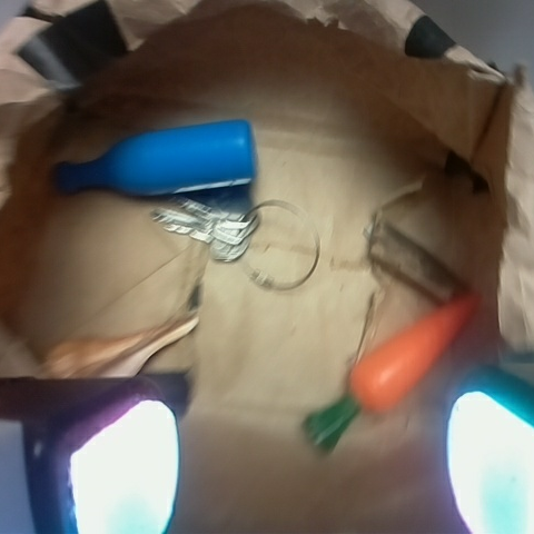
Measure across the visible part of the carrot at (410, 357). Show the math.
Actual size ≈ 12.1 cm
Edge pixels: (308, 434), (476, 308)
Size in pixels = √((476 - 308)² + (434 - 308)²) = 210 px
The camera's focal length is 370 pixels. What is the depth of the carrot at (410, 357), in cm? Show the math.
Depth = focal length × actual size / size in pixels = 370 × 12.1 / 210 = 21.3 cm
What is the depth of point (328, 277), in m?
0.23
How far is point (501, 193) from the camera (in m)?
0.14
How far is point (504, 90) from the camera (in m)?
0.13
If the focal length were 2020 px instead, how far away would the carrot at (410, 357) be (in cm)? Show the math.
Depth = focal length × actual size / size in pixels = 2020 × 12.1 / 210 = 116.4 cm
